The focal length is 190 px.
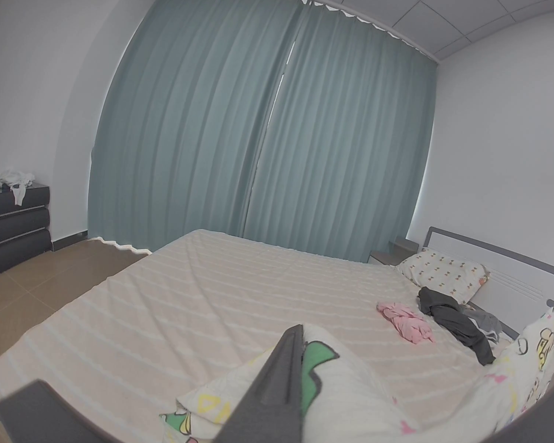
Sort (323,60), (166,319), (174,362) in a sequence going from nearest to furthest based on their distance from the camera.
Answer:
(174,362), (166,319), (323,60)

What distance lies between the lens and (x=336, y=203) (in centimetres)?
164.3

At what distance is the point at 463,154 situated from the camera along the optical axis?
1154 mm

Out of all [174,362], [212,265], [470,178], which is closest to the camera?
[174,362]

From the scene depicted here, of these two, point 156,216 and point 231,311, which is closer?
point 231,311

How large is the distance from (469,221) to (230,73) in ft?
7.575

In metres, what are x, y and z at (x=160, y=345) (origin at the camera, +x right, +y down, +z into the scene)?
(-0.296, 0.298, 0.384)

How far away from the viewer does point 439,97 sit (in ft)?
4.758

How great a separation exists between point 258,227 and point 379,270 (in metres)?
1.056

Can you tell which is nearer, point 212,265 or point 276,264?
point 212,265

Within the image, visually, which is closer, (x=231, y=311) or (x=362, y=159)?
(x=231, y=311)

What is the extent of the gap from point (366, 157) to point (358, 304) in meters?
1.324

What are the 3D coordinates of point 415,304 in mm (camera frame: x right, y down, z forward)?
(745, 455, 824)

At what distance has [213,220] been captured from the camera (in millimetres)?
1612

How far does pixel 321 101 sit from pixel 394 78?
907mm

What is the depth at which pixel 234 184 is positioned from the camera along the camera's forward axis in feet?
5.157

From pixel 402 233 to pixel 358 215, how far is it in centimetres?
62.7

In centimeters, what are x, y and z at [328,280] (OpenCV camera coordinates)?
(28.3, 33.0, 100.5)

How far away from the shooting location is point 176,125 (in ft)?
4.820

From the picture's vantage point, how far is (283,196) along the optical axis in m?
1.618

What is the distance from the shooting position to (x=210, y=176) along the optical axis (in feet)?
5.106

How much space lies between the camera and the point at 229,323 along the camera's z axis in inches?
20.96

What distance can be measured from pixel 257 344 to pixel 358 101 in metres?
1.937
